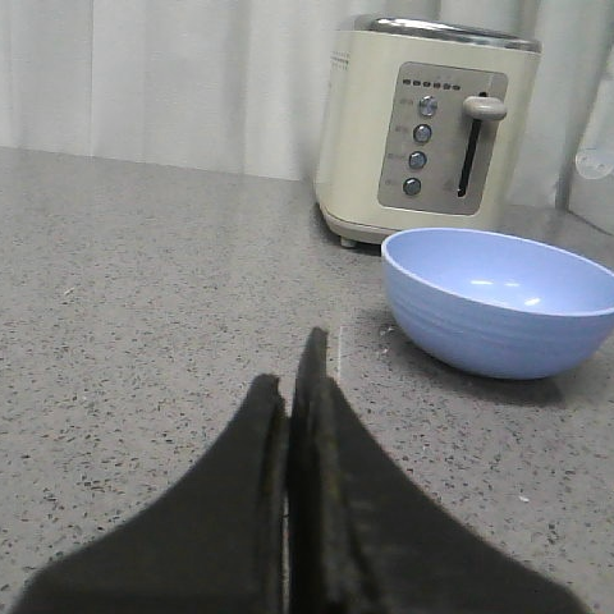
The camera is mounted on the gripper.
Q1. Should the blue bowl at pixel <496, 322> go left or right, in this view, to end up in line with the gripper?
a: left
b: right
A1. a

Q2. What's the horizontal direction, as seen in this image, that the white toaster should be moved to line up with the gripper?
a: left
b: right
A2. a

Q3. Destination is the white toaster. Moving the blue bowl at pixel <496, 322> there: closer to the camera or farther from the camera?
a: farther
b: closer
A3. a

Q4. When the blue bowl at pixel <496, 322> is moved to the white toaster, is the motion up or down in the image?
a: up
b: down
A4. a

